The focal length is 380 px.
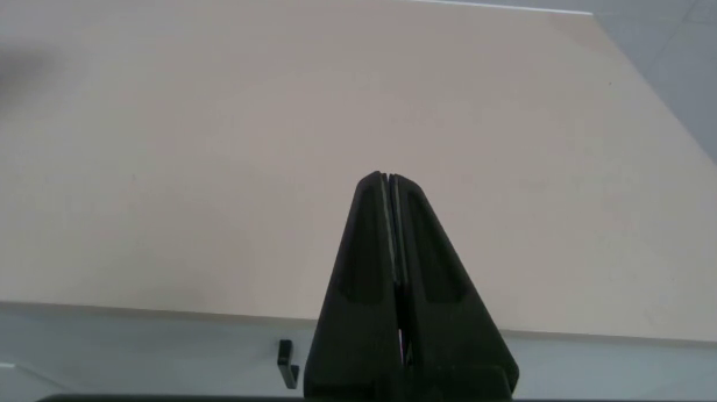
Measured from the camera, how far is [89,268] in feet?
1.002

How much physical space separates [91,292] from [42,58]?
366 millimetres

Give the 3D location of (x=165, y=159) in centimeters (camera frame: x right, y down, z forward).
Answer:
(-19.3, -4.2, 38.0)

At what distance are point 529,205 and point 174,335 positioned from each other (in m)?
0.343

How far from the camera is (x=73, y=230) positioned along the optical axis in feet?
1.065

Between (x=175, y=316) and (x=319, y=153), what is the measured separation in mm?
202

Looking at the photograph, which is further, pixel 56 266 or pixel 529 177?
pixel 529 177

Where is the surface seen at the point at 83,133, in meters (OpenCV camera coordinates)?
(-0.289, -0.072, 0.397)

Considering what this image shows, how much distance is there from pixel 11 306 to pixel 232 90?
11.58 inches

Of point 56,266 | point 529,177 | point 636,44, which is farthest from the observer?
point 636,44

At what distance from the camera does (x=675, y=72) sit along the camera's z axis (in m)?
0.762

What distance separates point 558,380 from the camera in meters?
0.367

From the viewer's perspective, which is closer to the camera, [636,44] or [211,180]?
[211,180]

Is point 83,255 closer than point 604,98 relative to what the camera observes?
Yes

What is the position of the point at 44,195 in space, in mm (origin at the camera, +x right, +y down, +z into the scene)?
(-285, -5, 344)

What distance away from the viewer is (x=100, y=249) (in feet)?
1.037

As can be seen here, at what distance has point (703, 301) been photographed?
12.78 inches

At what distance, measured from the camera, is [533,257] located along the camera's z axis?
0.339 m

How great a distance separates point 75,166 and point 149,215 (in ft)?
0.341

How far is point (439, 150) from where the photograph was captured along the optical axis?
1.361 feet

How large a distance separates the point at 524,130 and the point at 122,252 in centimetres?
42.8

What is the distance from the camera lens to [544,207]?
0.375 meters

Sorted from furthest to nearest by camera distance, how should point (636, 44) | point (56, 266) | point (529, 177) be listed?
1. point (636, 44)
2. point (529, 177)
3. point (56, 266)
